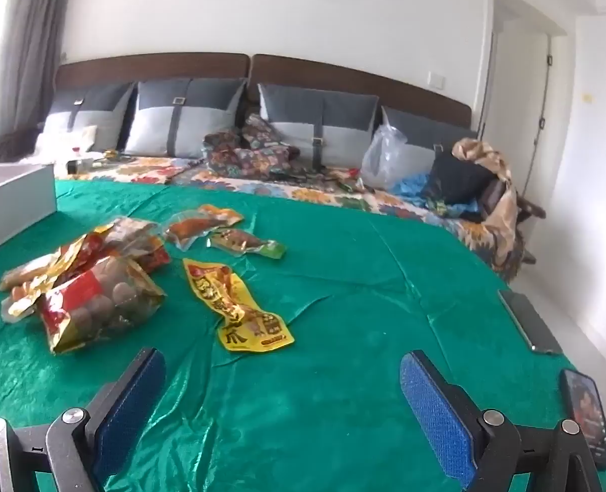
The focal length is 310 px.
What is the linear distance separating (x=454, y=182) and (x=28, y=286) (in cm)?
142.3

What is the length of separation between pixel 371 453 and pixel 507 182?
1.317 metres

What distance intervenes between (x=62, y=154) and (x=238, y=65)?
0.995 metres

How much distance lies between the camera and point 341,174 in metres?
1.242

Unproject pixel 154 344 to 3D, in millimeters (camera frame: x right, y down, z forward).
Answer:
(-133, 88, 246)

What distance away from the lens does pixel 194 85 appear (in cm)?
128.1

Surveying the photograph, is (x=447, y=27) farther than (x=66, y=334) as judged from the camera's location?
Yes

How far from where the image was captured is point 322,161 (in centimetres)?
135.7

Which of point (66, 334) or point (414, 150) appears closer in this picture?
point (66, 334)

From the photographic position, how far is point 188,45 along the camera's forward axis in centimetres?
132.7

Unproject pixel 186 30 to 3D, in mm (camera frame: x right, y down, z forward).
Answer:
(-601, -1185, 1295)

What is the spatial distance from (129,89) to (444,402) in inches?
69.61

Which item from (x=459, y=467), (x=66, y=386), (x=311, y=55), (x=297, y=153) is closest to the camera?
(x=459, y=467)

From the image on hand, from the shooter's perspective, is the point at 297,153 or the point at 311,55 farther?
the point at 311,55

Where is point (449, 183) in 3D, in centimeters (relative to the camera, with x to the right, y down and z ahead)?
(64.6, -27.8, 123.7)

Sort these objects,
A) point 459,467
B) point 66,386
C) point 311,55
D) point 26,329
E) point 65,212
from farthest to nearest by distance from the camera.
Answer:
point 311,55
point 65,212
point 26,329
point 66,386
point 459,467

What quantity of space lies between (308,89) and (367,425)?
4.769 ft

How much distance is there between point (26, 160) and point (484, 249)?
217.2cm

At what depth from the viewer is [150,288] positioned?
269mm

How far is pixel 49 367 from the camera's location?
18.3 centimetres

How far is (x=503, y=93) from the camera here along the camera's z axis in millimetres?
1588

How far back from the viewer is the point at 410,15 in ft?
4.303

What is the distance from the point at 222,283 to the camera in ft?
1.083
